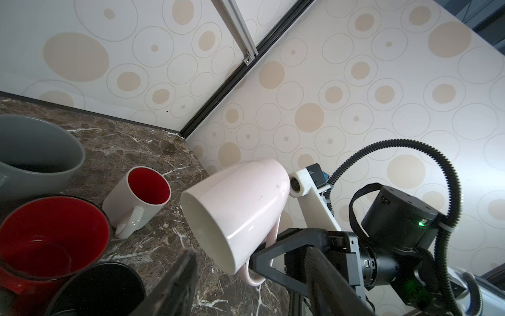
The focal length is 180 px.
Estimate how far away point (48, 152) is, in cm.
21.9
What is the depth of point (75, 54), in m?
0.37
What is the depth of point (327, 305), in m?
0.07
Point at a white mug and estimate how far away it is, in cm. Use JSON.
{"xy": [146, 188], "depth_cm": 36.3}
